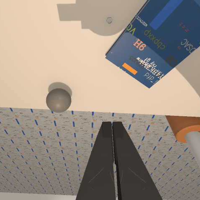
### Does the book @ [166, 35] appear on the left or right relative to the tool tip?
Right

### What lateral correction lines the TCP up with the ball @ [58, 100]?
9.7 centimeters to the left

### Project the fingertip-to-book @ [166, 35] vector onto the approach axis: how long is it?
Roughly 17.3 centimeters

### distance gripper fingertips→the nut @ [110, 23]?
Roughly 18.8 centimeters

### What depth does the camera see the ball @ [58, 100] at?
Roughly 29.3 centimeters

